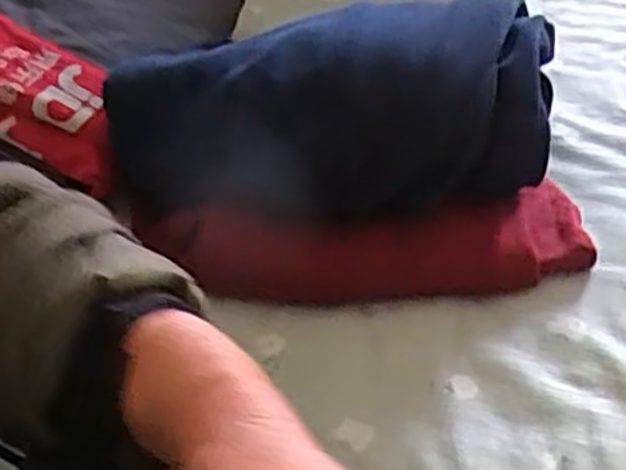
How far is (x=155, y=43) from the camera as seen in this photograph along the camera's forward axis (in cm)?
65.7

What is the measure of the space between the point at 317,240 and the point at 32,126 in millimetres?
197

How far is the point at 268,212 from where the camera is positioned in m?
0.560

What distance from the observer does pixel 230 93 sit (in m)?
0.545

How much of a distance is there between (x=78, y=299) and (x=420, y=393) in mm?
223

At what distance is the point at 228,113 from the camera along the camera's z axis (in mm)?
547

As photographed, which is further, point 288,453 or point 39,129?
point 39,129

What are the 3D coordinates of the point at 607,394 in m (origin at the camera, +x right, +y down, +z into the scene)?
(0.162, 0.088, 0.488)

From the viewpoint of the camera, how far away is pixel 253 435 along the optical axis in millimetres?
301

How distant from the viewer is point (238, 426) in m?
0.305

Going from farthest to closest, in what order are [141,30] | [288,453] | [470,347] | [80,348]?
[141,30] → [470,347] → [80,348] → [288,453]

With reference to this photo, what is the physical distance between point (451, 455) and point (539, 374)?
2.92 inches

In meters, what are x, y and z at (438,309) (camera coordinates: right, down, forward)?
(0.076, 0.046, 0.548)

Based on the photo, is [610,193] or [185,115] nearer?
[185,115]

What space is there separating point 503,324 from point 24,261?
0.289 meters

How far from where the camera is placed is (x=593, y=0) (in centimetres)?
85.1

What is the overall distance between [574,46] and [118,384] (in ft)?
1.902

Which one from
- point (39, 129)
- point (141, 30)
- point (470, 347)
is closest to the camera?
point (470, 347)

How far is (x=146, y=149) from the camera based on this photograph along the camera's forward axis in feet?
1.815

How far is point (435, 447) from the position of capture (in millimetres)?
471

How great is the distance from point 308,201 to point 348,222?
0.093 ft

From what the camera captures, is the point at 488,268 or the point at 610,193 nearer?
the point at 488,268

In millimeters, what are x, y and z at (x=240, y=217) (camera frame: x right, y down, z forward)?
(-45, -11, 560)
